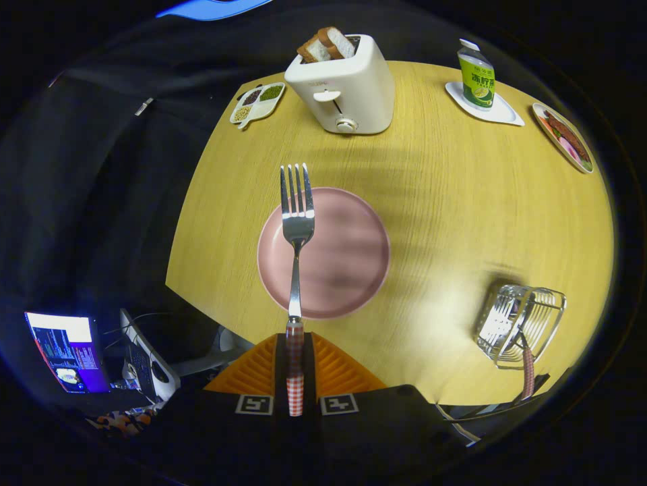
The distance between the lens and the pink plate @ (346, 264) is 31.5 centimeters.
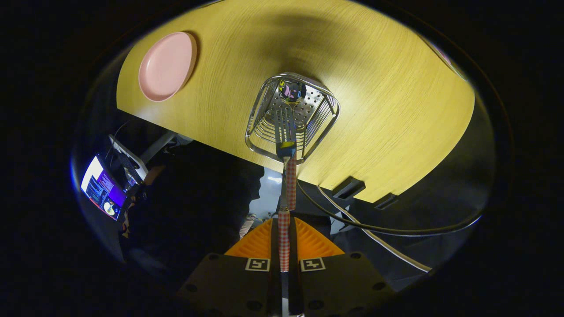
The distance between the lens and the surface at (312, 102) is 19.4 centimeters.
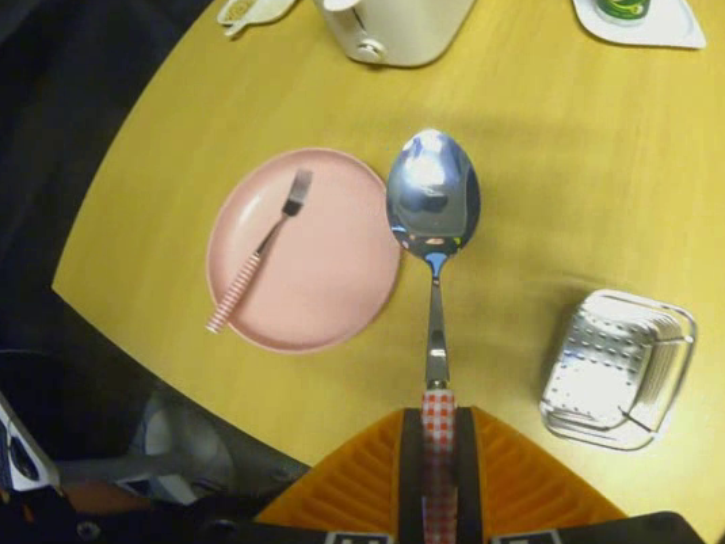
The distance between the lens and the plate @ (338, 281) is 39.8 centimeters.
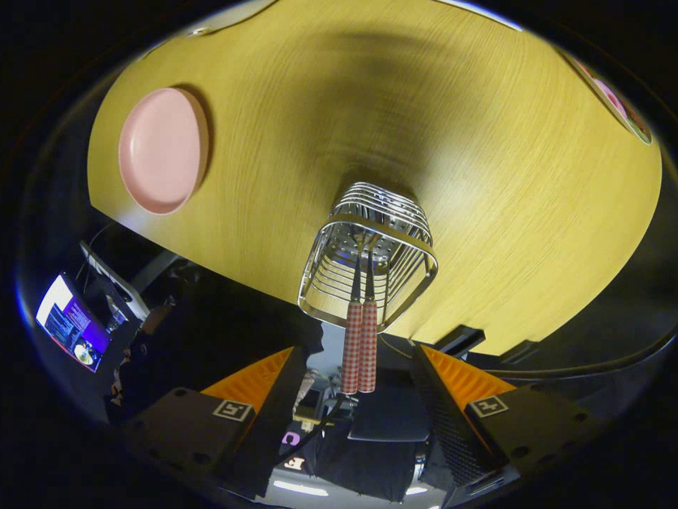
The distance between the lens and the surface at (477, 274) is 23.1 centimeters.
